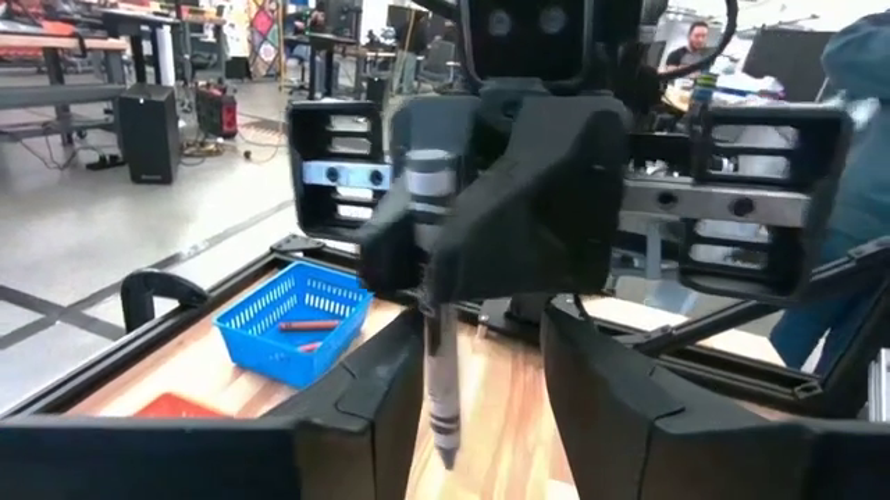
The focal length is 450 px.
**Question:** Sideways adjustment for the grey crayon @ (431, 171) in m? Leave out the unit. Positive means right.
**Answer:** -0.014

**Question:** What forward advance puts the fingertips level with the grey crayon @ (431, 171) in m? Leave out the unit.
**Answer:** 0.007

